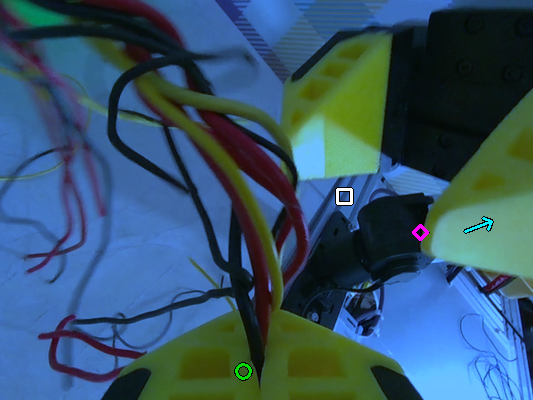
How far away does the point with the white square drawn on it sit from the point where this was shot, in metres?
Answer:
The camera is 0.578 m from the point with the white square drawn on it.
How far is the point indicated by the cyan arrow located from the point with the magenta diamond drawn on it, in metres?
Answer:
Roughly 0.303 m.
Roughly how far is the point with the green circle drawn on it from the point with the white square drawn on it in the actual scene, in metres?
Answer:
I get 0.533 m.
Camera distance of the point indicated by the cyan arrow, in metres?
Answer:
The depth is 0.073 m.
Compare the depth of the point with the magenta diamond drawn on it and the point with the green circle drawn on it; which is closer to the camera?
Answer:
That's the point with the green circle drawn on it.
